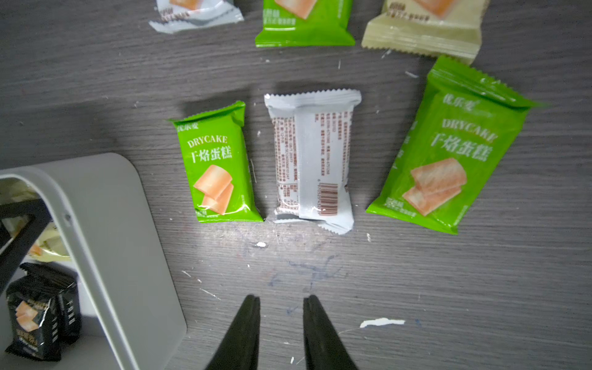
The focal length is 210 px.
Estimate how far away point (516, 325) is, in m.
0.146
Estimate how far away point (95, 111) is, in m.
0.161
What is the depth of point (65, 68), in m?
0.156
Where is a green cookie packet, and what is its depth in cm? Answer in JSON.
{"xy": [299, 22], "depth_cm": 10.6}
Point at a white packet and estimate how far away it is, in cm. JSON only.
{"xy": [311, 117], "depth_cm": 11.8}
